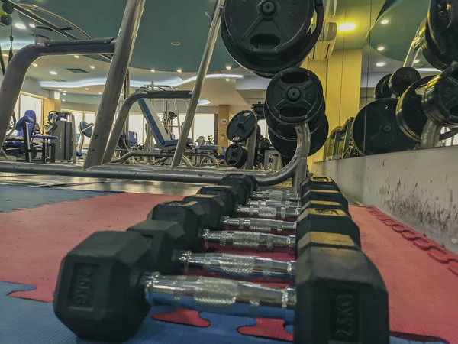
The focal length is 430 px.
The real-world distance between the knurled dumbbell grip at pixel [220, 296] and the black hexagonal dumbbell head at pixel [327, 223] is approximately 14.9 centimeters.
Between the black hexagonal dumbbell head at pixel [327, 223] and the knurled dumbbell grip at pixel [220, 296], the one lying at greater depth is the black hexagonal dumbbell head.
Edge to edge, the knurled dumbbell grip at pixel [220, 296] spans 2.4 centimeters.
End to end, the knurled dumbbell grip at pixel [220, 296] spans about 10.8 centimeters.
